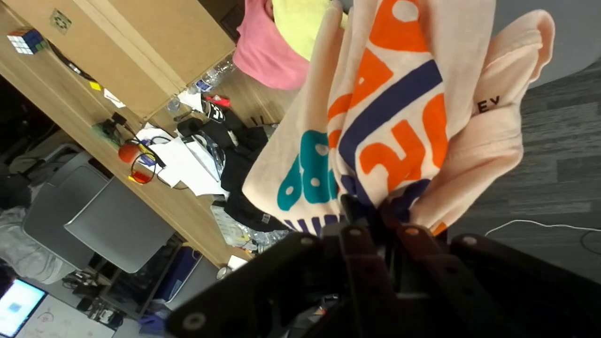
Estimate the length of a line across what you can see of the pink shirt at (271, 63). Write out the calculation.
Physical span ≈ 11.6 cm
Endpoints: (242, 21), (290, 89)
Span in the image = sqrt((290 - 242)^2 + (89 - 21)^2) = 83 px
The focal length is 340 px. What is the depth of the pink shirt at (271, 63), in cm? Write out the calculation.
Depth = focal length * physical span / span in the image = 340 * 11.6 / 83 = 47.5 cm
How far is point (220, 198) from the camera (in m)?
1.373
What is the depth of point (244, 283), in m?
0.098
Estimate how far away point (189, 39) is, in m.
0.604
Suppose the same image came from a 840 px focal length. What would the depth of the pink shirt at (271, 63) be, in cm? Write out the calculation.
Depth = focal length * physical span / span in the image = 840 * 11.6 / 83 = 117.4 cm
